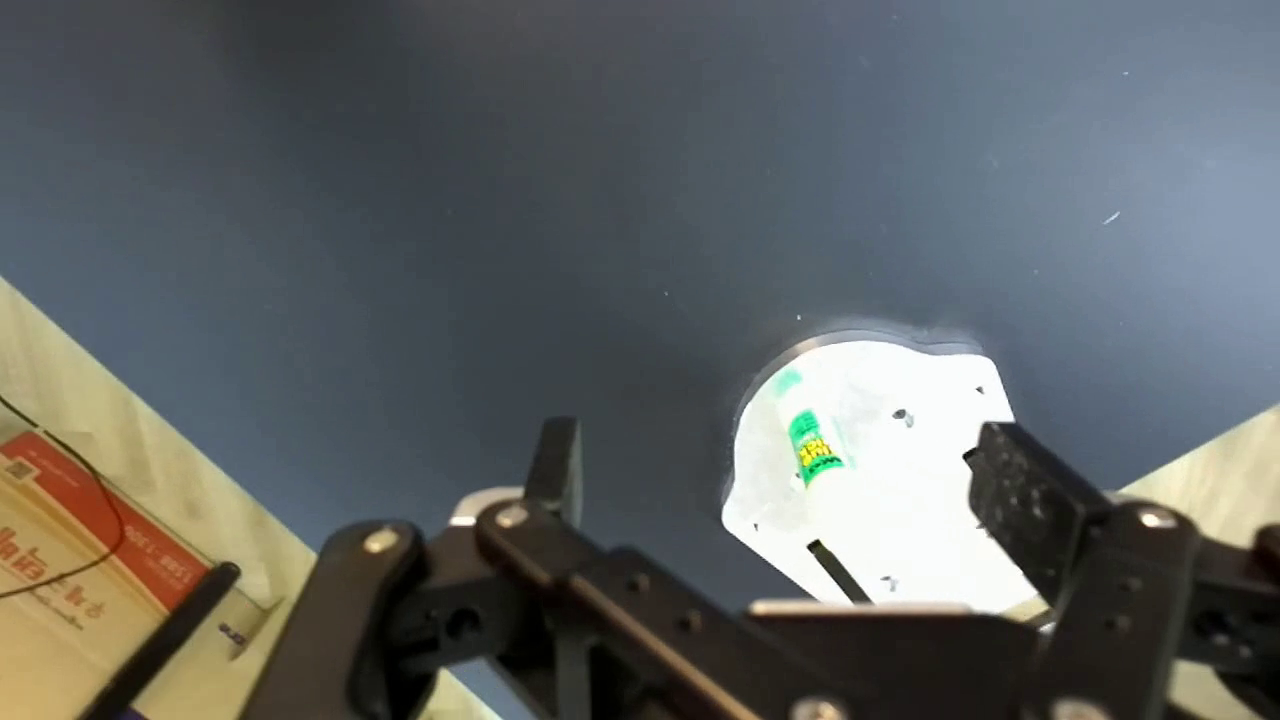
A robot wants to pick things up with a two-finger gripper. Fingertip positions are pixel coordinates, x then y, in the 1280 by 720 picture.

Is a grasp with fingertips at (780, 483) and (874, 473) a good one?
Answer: Yes

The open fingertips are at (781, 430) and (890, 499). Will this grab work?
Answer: Yes

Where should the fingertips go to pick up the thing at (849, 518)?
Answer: [[785, 493], [876, 462]]

